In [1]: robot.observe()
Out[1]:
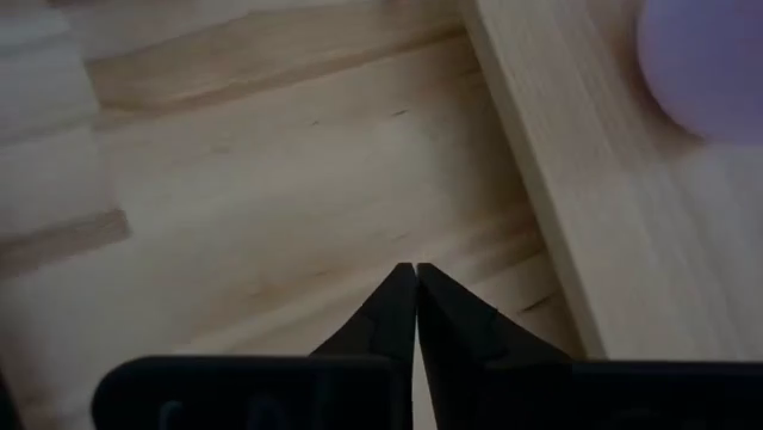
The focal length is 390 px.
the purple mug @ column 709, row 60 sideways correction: Right 95 mm.
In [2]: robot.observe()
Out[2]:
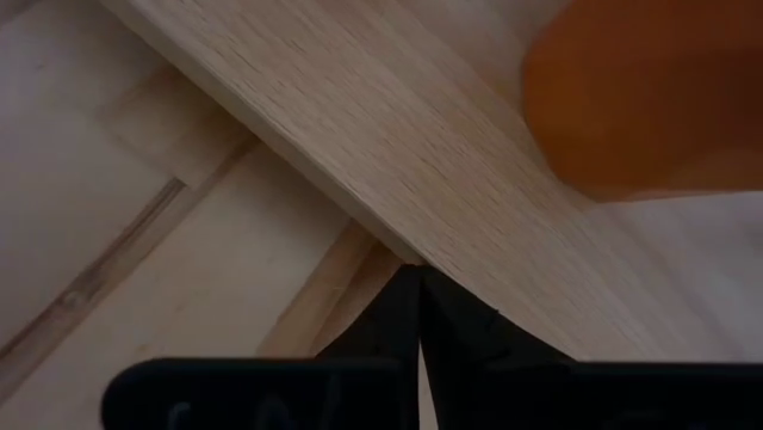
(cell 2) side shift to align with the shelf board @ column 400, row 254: Left 6 mm.
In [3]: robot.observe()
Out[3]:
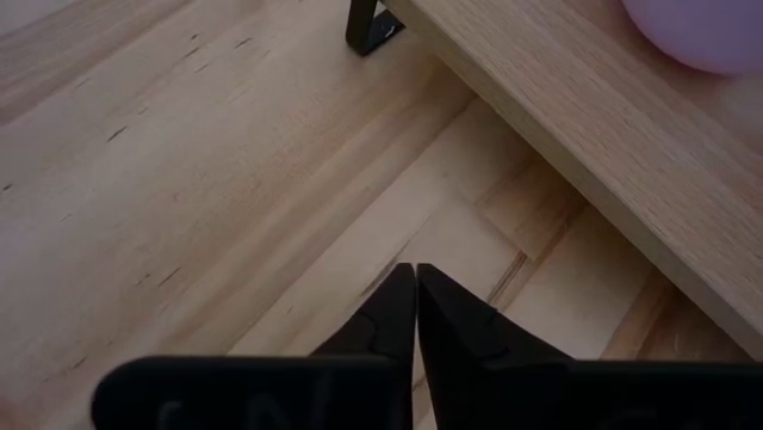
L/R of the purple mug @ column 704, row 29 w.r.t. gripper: Right.
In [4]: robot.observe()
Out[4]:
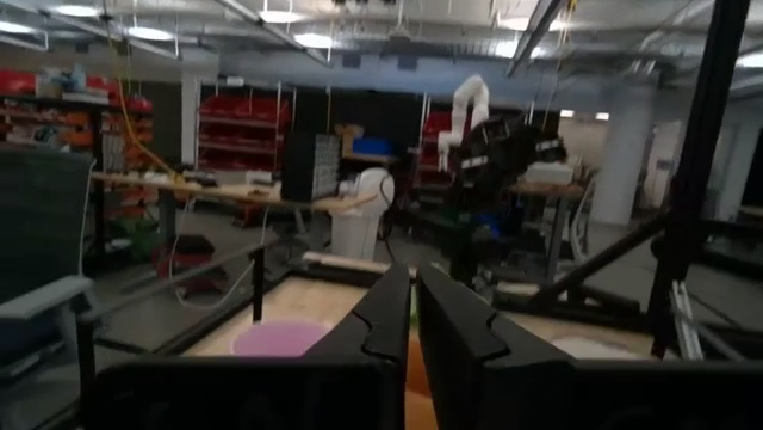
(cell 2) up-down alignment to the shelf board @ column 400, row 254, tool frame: Up 8 mm.
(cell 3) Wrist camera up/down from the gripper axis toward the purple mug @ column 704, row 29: Up.
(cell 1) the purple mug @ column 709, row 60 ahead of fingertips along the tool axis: 37 mm.
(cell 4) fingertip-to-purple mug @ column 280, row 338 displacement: Left 101 mm, then down 157 mm, then forward 183 mm.
